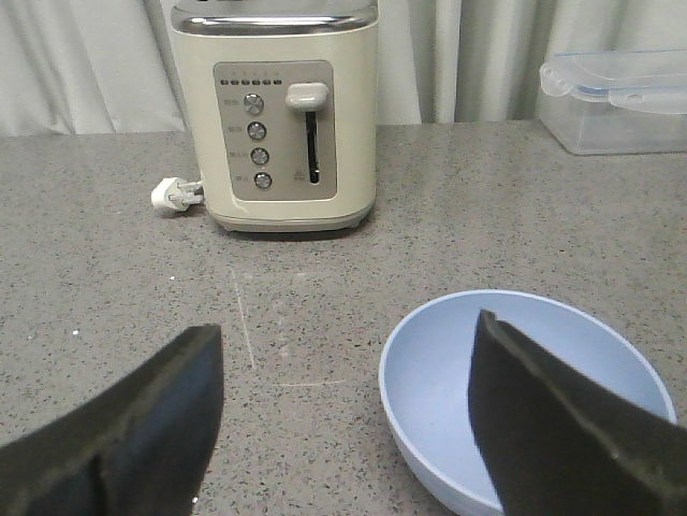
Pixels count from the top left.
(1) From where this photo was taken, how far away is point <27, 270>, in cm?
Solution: Roughly 42.9 centimeters from the viewpoint.
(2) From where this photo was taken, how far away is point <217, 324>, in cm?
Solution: Roughly 37.1 centimeters from the viewpoint.
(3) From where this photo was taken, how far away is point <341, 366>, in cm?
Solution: Roughly 33.6 centimeters from the viewpoint.
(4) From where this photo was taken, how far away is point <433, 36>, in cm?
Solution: Roughly 62.5 centimeters from the viewpoint.
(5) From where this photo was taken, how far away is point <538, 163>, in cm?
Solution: Roughly 56.1 centimeters from the viewpoint.
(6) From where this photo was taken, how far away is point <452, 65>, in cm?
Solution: Roughly 63.4 centimeters from the viewpoint.
